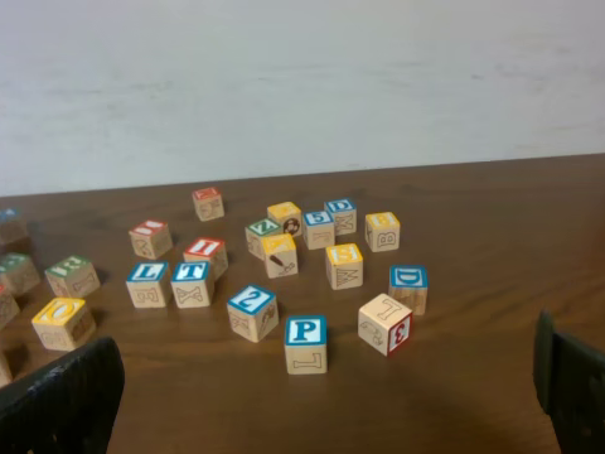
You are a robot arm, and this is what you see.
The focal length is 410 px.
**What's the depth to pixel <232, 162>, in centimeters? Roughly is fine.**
61 cm

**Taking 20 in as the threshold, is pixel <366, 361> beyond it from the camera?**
no

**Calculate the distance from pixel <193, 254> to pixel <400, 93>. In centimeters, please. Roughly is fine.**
37 cm

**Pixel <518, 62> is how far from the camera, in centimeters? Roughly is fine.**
56 cm

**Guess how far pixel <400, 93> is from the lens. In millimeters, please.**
577 mm

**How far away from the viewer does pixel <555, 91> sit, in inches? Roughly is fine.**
23 in

